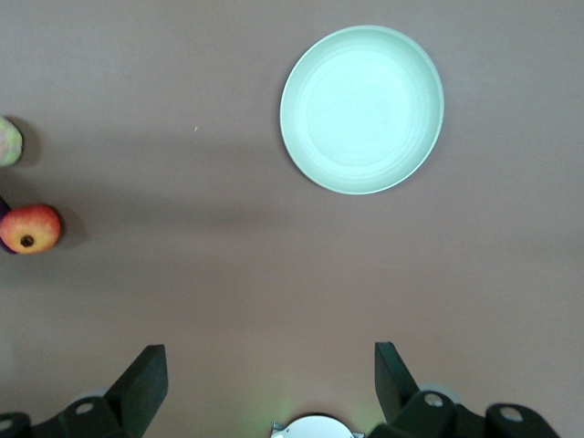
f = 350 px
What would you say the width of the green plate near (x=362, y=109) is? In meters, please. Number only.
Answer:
0.227
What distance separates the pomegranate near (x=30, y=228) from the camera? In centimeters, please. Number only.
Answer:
52.2
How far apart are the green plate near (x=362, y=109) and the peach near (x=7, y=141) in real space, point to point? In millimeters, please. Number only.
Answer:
519
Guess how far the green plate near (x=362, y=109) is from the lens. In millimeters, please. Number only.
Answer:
505
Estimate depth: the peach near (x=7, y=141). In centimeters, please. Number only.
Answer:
51.2
